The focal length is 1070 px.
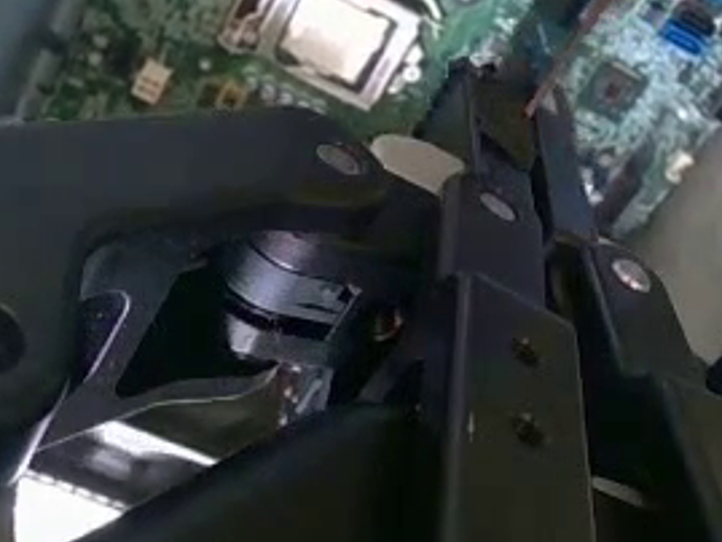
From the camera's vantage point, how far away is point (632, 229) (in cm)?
44.9

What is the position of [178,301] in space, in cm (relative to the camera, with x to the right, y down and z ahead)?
(-1.8, 0.3, 10.7)

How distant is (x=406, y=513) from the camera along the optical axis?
7.9cm

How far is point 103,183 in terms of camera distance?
3.63 inches

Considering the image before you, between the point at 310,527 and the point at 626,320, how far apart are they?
0.170 ft

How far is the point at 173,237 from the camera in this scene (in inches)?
3.78

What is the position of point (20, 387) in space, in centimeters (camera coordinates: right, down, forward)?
(-2.1, 0.7, 7.0)

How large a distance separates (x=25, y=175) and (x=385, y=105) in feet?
1.133

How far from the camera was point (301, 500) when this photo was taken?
78 millimetres

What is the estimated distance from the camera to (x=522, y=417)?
8.4cm

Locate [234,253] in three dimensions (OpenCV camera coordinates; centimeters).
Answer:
(-1.2, -0.2, 10.8)

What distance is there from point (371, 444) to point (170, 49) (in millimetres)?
355

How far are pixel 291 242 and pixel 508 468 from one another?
0.128ft

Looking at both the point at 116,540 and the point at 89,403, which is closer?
the point at 116,540

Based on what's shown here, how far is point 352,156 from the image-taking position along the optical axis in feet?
0.375

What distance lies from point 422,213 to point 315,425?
1.71 inches

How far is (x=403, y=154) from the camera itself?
13.0 centimetres

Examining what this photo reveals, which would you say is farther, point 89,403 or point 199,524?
point 89,403

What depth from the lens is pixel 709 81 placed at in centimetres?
40.9
